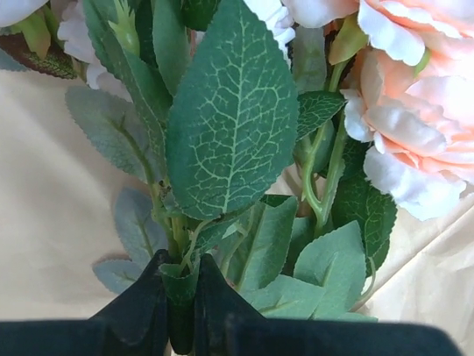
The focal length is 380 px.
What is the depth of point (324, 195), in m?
0.16
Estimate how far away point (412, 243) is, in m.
0.19
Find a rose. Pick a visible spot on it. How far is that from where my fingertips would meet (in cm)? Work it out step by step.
Where the fingertips would meet: pixel (180, 258), depth: about 14.9 cm
Rose: pixel (438, 120), depth: about 11.4 cm
Ahead = object depth - fingertip depth = 11.4 - 14.9 = -3.5 cm
Right of the fingertips: about 7.9 cm
Down from the fingertips: about -4.6 cm
Straight-line distance = sqrt(ahead^2 + right^2 + down^2) = sqrt((-3.5)^2 + 7.9^2 + (-4.6)^2) = 9.8 cm
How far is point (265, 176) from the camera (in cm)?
9.5
